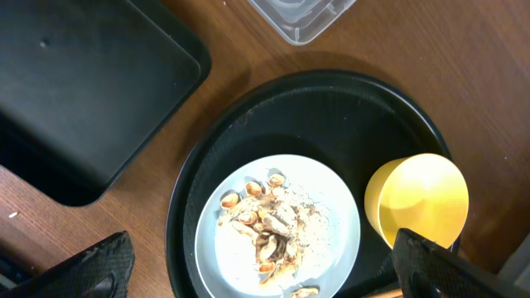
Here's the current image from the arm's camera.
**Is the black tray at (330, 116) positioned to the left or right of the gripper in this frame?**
right

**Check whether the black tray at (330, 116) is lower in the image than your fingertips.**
no

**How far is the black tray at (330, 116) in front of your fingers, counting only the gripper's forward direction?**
approx. 23.2 cm

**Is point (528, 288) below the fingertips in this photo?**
yes

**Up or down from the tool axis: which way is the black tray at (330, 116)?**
down

